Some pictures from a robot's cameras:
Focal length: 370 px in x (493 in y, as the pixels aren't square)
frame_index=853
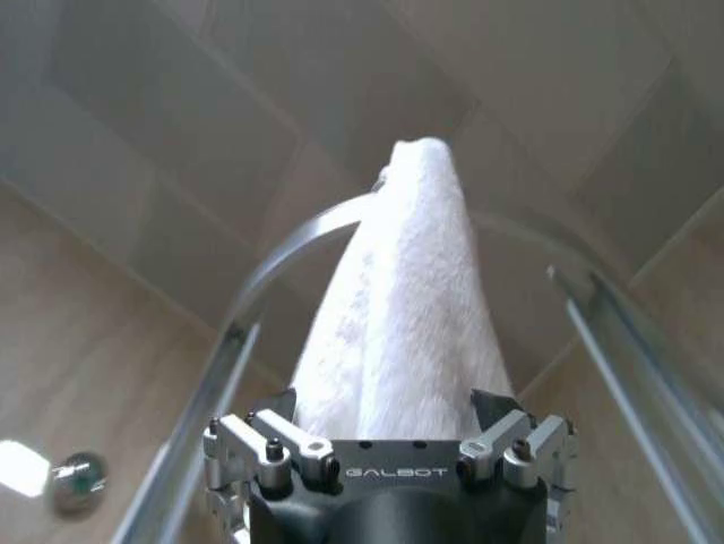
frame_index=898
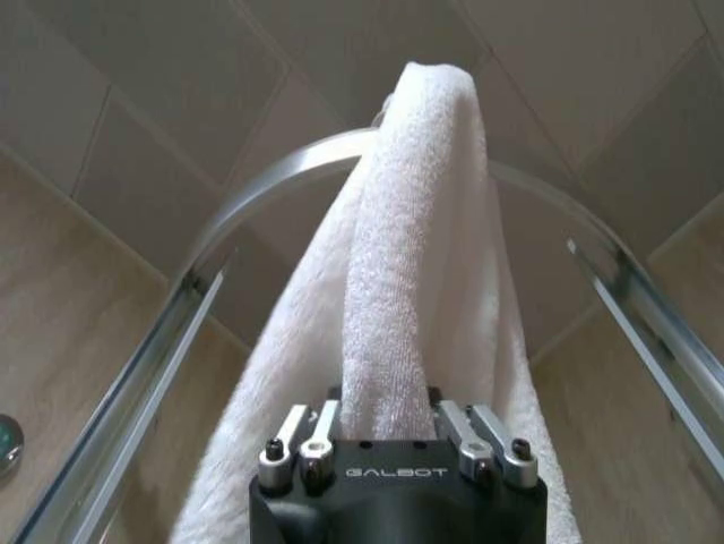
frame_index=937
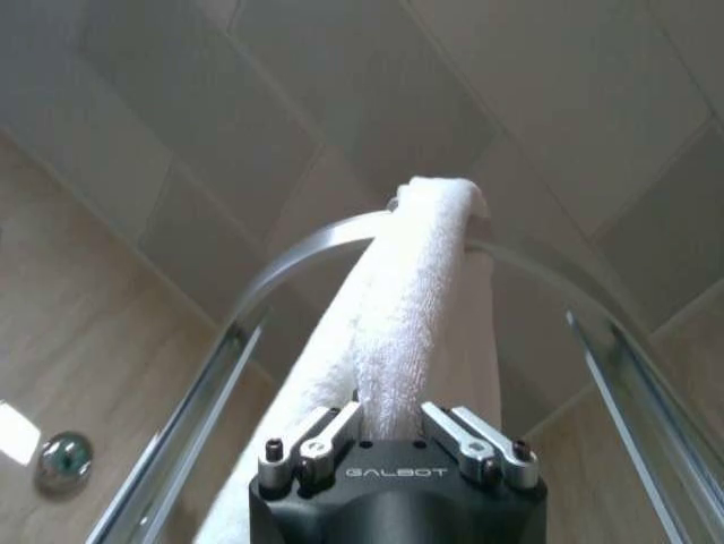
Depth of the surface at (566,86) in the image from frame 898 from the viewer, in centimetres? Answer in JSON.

{"estimate_cm": 78.1}

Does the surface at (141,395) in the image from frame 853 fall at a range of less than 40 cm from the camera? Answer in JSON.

{"estimate": false}

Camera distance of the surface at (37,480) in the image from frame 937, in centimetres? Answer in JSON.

{"estimate_cm": 69.6}

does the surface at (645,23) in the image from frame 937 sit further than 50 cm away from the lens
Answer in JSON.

{"estimate": true}

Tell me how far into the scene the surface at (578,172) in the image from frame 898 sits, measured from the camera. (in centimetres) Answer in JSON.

{"estimate_cm": 85.4}

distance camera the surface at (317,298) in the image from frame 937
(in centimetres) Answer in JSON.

{"estimate_cm": 104.9}

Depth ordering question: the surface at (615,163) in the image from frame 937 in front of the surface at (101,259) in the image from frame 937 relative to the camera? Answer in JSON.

{"estimate": true}

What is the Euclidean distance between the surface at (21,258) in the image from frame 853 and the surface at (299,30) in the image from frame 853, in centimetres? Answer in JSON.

{"estimate_cm": 83.9}

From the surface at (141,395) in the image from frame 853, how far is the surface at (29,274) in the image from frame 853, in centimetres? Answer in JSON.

{"estimate_cm": 36.6}

